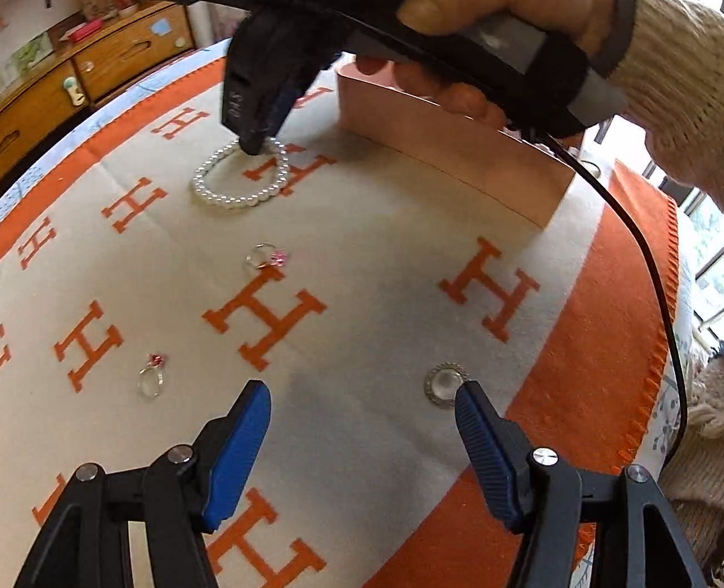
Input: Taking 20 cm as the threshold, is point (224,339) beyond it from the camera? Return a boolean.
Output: false
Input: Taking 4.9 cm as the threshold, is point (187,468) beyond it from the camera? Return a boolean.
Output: true
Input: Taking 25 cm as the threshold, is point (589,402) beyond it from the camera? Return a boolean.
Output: false
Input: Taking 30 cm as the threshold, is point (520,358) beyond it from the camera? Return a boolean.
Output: false
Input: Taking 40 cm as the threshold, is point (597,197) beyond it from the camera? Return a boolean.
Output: false
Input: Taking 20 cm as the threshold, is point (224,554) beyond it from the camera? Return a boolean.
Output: false
